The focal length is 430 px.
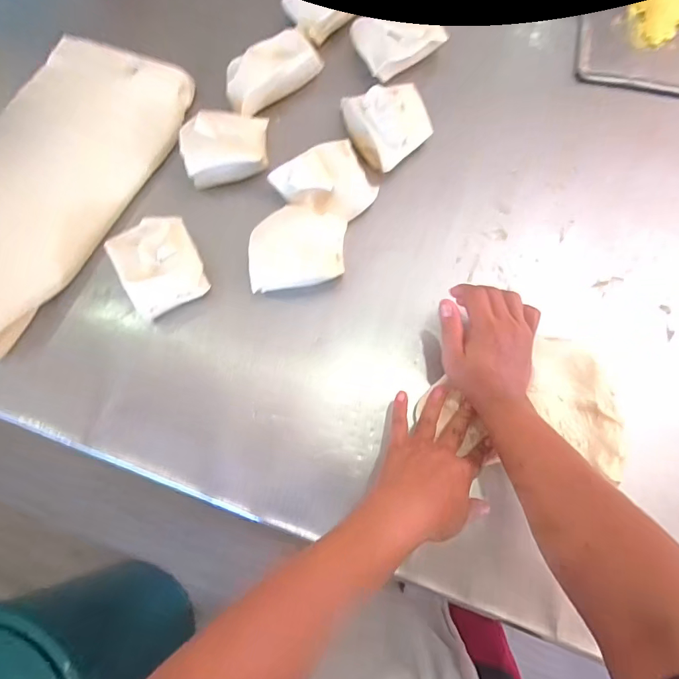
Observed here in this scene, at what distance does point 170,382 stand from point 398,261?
0.994 feet

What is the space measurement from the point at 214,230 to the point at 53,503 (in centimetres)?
105.3

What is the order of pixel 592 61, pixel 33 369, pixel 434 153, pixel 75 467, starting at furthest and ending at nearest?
pixel 75 467, pixel 592 61, pixel 434 153, pixel 33 369

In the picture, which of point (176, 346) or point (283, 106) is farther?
point (283, 106)

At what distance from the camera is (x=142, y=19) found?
2.397 feet

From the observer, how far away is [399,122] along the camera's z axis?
0.534 m

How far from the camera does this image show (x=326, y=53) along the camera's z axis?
2.093 feet

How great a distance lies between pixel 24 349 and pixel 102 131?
0.288 metres

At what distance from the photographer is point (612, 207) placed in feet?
1.799

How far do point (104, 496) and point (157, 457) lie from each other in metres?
0.997

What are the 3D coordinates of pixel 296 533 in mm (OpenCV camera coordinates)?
(-44, 201, 441)

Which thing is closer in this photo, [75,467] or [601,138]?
[601,138]

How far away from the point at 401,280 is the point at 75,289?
396mm

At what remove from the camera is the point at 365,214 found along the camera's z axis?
53.9 centimetres

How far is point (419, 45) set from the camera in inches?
23.03

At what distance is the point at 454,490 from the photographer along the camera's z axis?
37.3 cm

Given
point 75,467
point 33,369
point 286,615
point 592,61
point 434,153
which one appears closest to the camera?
point 286,615

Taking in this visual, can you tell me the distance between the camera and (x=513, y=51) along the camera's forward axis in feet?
2.048

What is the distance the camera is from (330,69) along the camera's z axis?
629mm

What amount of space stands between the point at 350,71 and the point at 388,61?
0.072m

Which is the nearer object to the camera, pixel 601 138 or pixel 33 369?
pixel 33 369

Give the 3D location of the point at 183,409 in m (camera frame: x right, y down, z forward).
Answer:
(-0.175, 0.079, 0.480)

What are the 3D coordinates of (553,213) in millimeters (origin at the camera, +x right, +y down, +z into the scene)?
(276, -162, 547)
